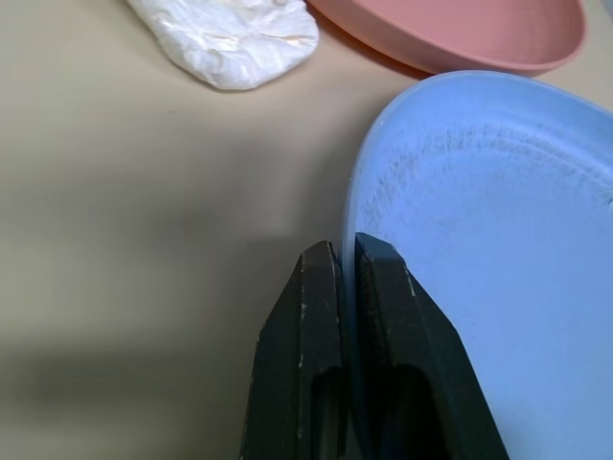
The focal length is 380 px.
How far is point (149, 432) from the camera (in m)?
0.084
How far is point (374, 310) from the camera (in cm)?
6.8
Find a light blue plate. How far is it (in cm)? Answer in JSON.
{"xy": [484, 170], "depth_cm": 15.0}
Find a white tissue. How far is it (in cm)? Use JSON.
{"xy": [235, 43], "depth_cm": 13.3}
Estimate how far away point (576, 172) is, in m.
0.167
